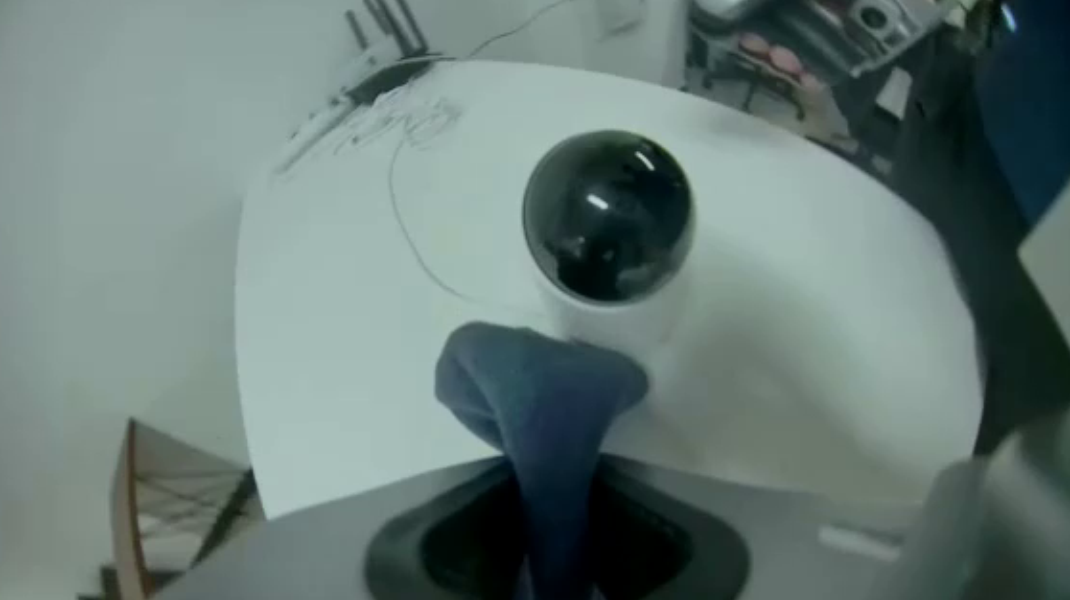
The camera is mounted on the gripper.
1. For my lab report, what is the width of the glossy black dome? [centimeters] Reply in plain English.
It measures about 5.4cm.
